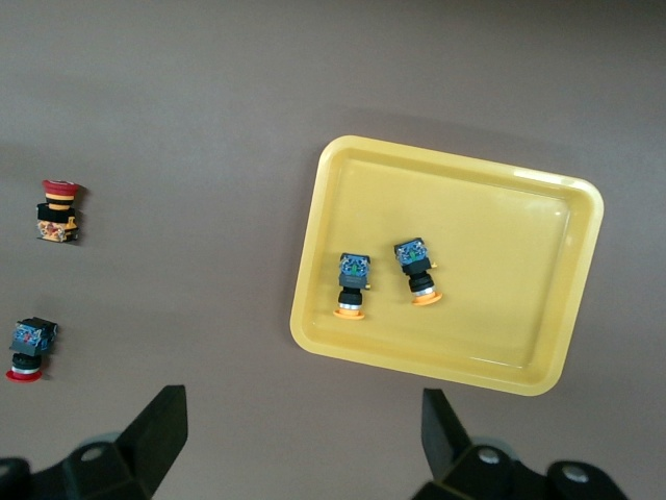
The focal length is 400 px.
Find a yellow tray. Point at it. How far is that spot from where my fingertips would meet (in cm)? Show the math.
Where the fingertips would meet: pixel (309, 398), depth ≈ 16.4 cm
Yellow tray: pixel (507, 231), depth ≈ 48.8 cm
Ahead = object depth − fingertip depth = 48.8 − 16.4 = 32.4 cm
Right of the fingertips ≈ 21.9 cm
Down from the fingertips ≈ -8.4 cm
Straight-line distance = √(ahead² + right² + down²) = √(32.4² + 21.9² + (-8.4)²) = 40.0 cm
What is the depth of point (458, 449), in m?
0.113
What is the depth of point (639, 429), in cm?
50.2
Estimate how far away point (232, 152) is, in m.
0.501
